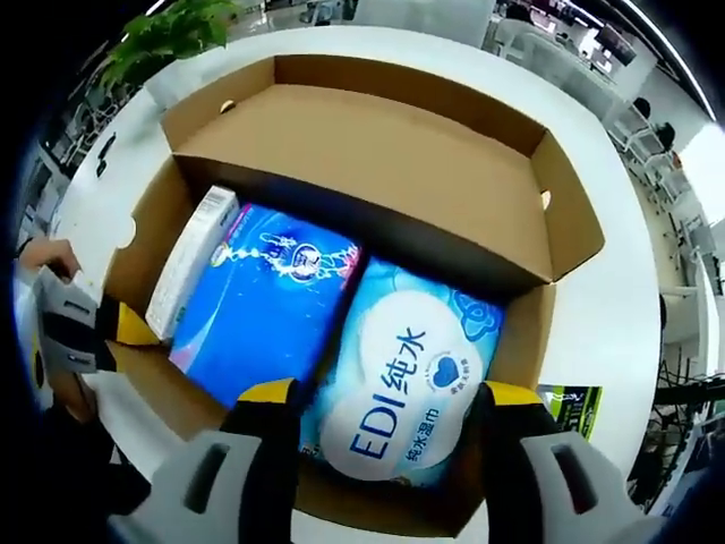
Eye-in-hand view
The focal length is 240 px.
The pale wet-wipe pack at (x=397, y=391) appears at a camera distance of 4.5 inches.
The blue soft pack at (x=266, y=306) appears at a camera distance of 5.0 inches.
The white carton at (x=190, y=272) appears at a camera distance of 5.0 inches.
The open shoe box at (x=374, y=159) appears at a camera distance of 5.3 inches.
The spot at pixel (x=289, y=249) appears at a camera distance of 5.4 inches.
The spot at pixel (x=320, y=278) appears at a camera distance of 5.3 inches.
